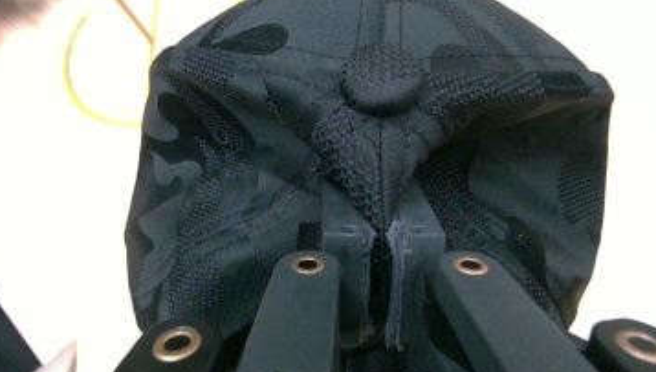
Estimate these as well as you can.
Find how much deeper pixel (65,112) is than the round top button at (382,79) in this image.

~0.226 metres

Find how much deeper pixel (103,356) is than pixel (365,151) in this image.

~0.158 metres

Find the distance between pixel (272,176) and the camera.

~0.120 metres

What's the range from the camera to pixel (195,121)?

~0.130 metres

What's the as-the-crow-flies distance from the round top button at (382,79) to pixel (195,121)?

~0.067 metres

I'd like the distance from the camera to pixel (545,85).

~0.100 metres

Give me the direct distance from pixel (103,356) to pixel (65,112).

~0.192 metres

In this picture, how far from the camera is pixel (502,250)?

~0.119 metres

